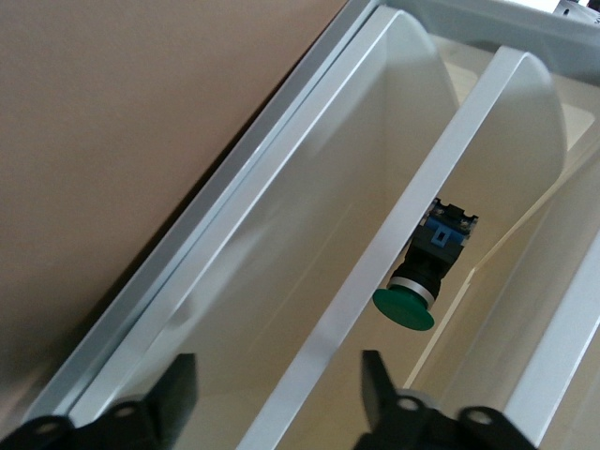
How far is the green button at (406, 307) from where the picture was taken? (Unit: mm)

I'd say 213 millimeters.

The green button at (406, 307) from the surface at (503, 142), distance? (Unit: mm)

Estimated: 112 millimeters.

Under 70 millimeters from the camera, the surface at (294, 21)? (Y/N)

N.

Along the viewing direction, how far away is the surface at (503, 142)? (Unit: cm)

Maybe 21.0 centimeters.

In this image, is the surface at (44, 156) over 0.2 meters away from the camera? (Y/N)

N.

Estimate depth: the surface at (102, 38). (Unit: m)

Somewhere near 0.105 meters.

